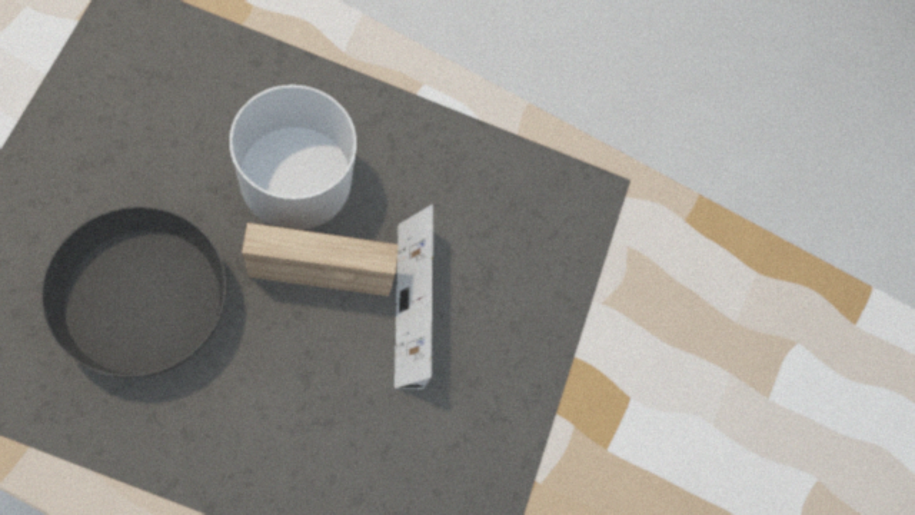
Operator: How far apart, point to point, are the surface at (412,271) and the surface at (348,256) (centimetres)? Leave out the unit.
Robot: 7
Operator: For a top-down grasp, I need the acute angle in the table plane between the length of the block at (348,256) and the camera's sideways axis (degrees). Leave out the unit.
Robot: 6
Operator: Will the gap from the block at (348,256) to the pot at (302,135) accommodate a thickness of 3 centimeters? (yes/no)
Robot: no
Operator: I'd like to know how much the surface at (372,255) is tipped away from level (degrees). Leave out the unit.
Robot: 0
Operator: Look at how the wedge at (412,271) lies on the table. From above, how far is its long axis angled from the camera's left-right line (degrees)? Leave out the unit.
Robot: 90
